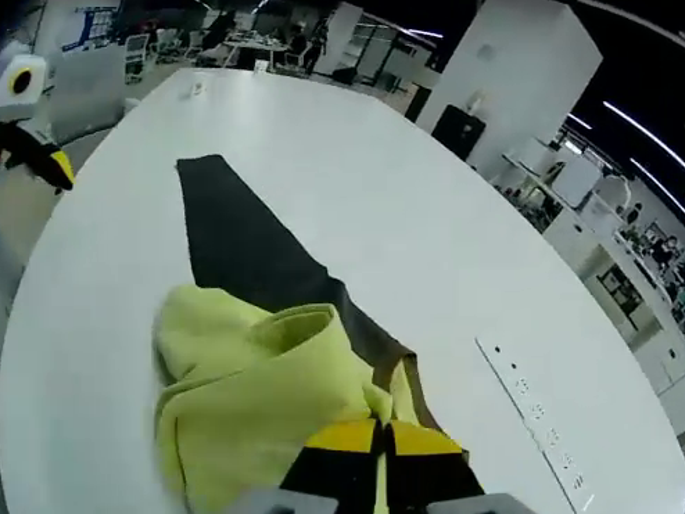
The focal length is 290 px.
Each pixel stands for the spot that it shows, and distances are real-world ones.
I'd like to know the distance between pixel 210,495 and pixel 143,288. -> About 0.202 m.
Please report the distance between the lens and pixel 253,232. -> 0.353 m, roughly.
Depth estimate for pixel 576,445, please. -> 0.236 m or so.
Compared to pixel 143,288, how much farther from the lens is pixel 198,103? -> It's 0.429 m deeper.
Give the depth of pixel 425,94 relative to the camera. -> Close to 2.929 m.
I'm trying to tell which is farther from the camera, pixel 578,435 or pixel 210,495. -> Pixel 578,435, it's more distant.
